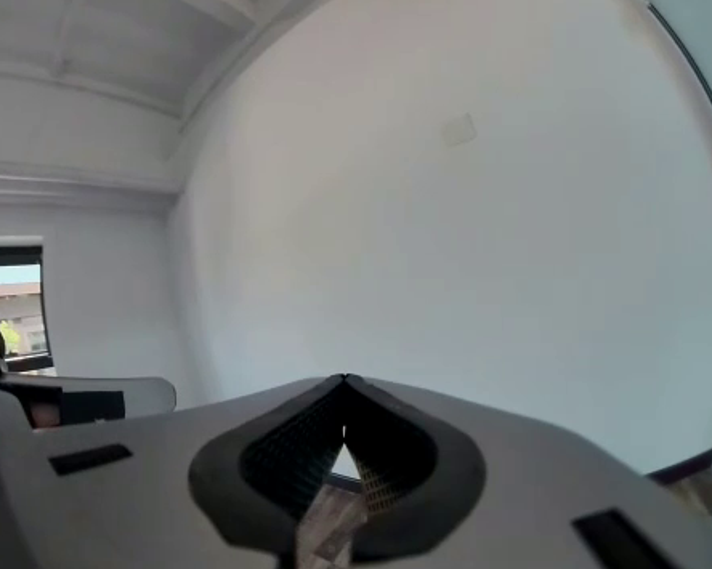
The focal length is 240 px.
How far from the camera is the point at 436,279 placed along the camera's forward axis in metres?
0.776

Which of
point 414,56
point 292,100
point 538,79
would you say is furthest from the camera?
point 292,100

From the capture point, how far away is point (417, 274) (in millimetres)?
803

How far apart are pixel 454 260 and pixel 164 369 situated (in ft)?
7.421

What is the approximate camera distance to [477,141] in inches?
25.22

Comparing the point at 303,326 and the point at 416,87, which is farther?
the point at 303,326

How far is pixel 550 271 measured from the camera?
0.608 meters

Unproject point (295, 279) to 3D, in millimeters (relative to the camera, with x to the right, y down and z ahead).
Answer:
(-268, -19, 1061)

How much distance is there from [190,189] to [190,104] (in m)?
1.109

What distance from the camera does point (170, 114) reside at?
5.500ft

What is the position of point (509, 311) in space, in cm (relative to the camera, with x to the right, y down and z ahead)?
(46.9, 9.2, 68.2)

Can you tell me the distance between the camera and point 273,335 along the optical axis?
1.185 m

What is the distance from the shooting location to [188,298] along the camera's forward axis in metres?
1.628

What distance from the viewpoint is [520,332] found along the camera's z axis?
67.4 centimetres

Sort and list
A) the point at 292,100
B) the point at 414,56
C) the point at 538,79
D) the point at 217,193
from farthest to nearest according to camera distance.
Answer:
1. the point at 217,193
2. the point at 292,100
3. the point at 414,56
4. the point at 538,79

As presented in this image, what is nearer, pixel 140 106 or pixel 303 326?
pixel 303 326

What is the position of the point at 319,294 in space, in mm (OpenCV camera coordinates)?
(-151, 42, 1007)

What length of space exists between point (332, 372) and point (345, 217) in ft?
2.164

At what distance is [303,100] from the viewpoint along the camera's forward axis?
917 mm

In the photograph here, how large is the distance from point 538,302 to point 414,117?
0.726m

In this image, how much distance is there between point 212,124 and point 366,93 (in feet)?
3.956

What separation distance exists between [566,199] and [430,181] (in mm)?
424
